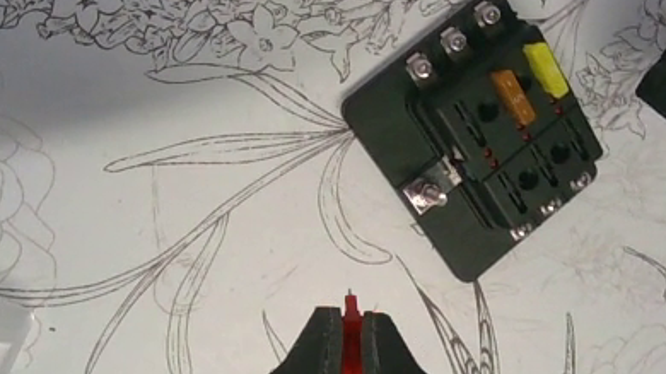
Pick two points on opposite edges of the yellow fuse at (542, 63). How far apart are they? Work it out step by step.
Actual size ≈ 2.1 cm
Endpoints: (532, 44), (561, 99)
Size in the image = √((561 − 532)² + (99 − 44)²) = 62 px
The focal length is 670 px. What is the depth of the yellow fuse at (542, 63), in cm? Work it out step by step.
Distance = focal length × actual size ÷ size in the image = 670 × 2.1 ÷ 62 = 22.7 cm
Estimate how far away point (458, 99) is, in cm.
22.1
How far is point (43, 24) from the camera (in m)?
0.196
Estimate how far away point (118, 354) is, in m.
0.229
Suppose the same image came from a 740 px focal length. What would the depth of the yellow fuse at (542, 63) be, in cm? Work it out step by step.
Distance = focal length × actual size ÷ size in the image = 740 × 2.1 ÷ 62 = 25.1 cm
